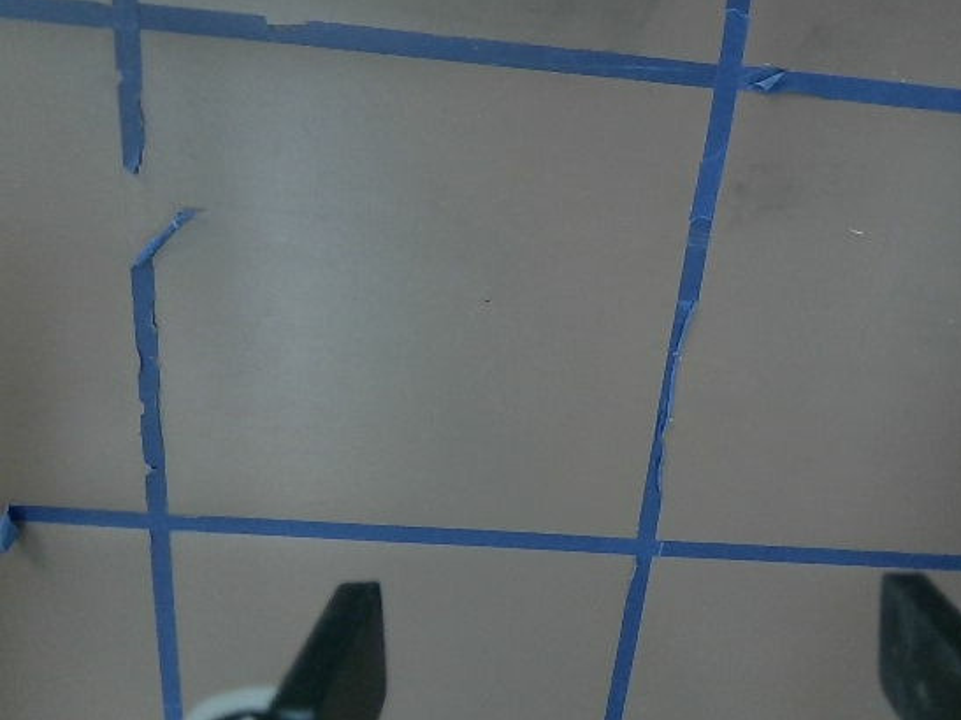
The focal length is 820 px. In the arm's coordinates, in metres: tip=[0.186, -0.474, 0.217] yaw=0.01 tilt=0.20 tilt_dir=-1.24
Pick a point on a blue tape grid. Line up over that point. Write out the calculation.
Blue tape grid: at (127, 18)
Spot straight below the gripper: (563, 291)
Error right in the picture: about -0.170 m
Error up in the picture: about 0.122 m
Picture right, in the arm's axes = (cos(yaw), sin(yaw)) = (cos(0.01), sin(0.01)) = (1.000, 0.010)
Picture up, in the arm's axes = (-sin(yaw), cos(yaw)) = (-0.010, 1.000)
Move = error right * picture right + error up * picture up = -0.170 * (1.000, 0.010) + 0.122 * (-0.010, 1.000) = (-0.171, 0.120) m
New position = tip + move = (0.186, -0.474) + (-0.171, 0.120) = (0.015, -0.354) m
Length of the move = sqrt((-0.171)^2 + 0.120^2) = 0.209 m
Lined up to begin with (within 0.02 m)? 0.209 >= 0.02, so no
